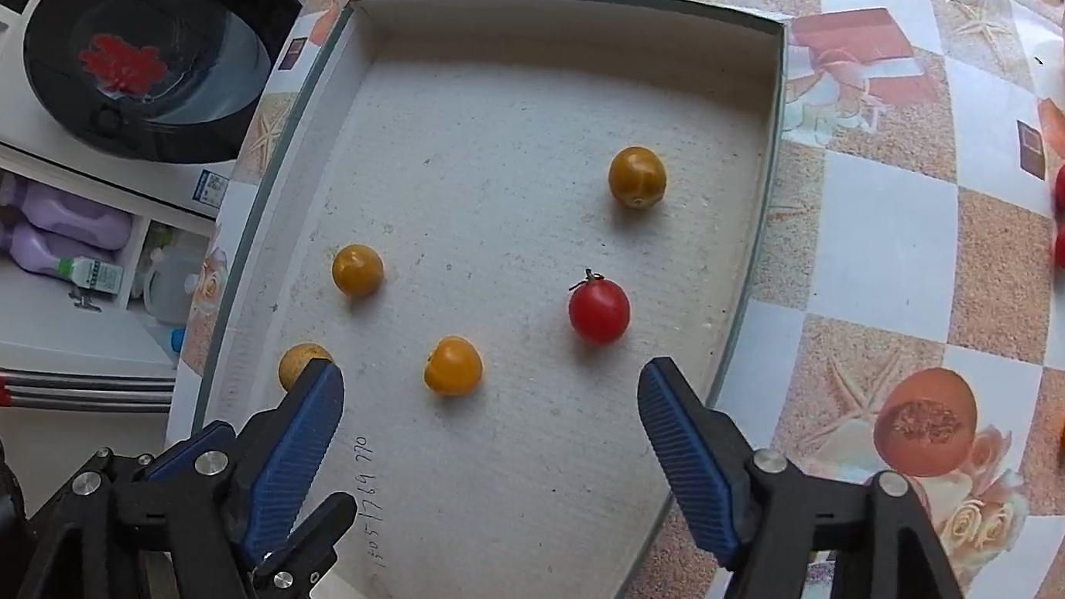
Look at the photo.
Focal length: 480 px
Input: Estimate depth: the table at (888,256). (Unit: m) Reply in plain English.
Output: Roughly 0.130 m from the viewpoint.
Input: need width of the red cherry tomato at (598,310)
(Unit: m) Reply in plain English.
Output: Around 0.024 m across.
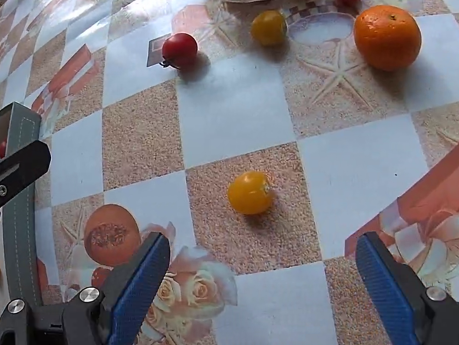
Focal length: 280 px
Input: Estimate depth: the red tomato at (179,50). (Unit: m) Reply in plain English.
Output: Roughly 0.162 m from the viewpoint.
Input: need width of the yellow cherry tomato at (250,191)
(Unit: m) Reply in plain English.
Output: Around 0.022 m across.
